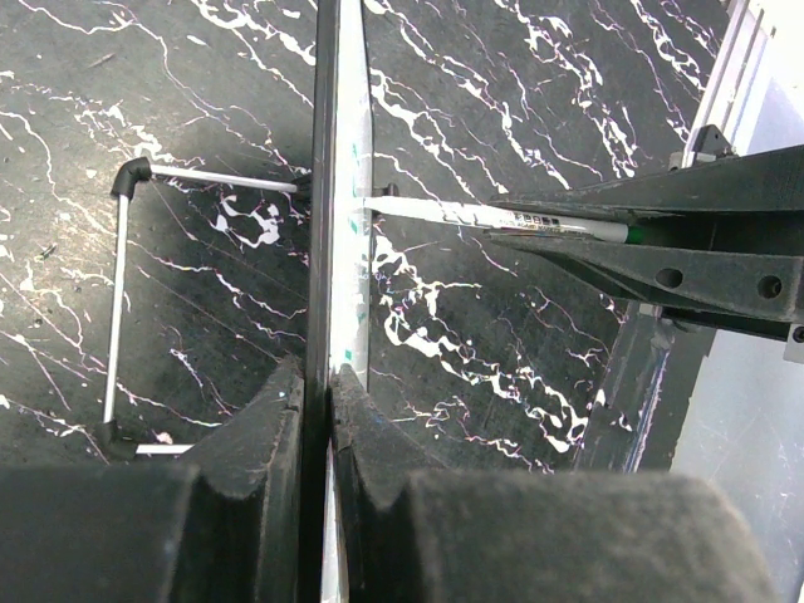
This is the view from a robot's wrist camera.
* **the marker located at (446,212) forward distance from tips along the gripper's pointing direction (inches):** 4.5
